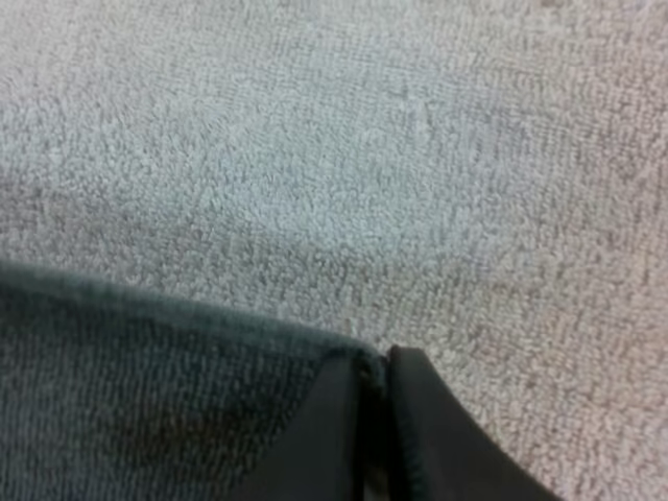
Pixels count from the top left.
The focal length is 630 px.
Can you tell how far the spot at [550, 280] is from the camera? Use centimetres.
17cm
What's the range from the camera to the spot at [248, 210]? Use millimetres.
180mm
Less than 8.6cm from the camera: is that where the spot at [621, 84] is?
Nope
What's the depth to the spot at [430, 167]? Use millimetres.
176mm
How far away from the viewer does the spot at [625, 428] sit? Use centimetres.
16cm
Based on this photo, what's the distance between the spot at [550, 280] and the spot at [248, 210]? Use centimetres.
8cm
